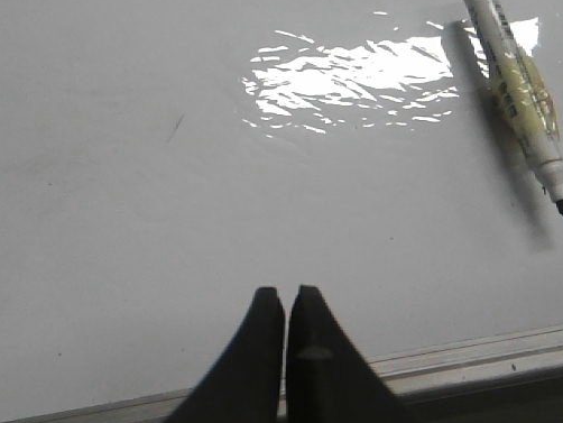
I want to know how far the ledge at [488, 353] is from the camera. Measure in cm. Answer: 24 centimetres
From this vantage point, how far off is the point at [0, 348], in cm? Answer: 24 centimetres
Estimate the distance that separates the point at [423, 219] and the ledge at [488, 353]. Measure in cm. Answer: 6 centimetres
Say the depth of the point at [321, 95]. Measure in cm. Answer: 28 centimetres
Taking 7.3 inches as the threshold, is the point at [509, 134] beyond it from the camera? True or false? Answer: true
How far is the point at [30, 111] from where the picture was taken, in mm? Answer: 268 millimetres
